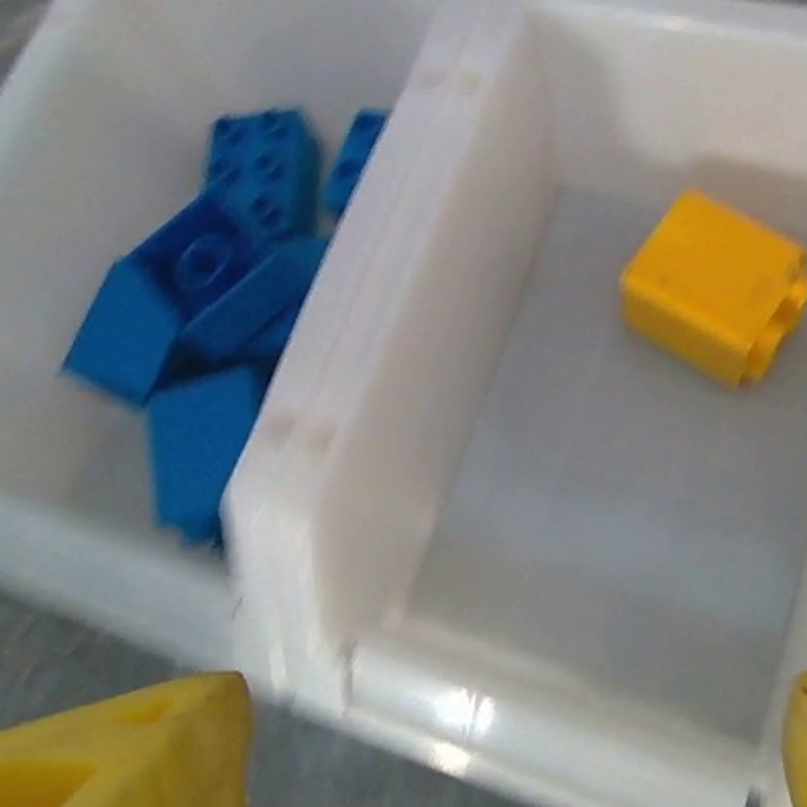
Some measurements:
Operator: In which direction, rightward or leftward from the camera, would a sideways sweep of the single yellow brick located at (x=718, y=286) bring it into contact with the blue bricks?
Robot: Leftward.
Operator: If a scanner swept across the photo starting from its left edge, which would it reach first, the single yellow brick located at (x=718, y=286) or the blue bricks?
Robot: The blue bricks.
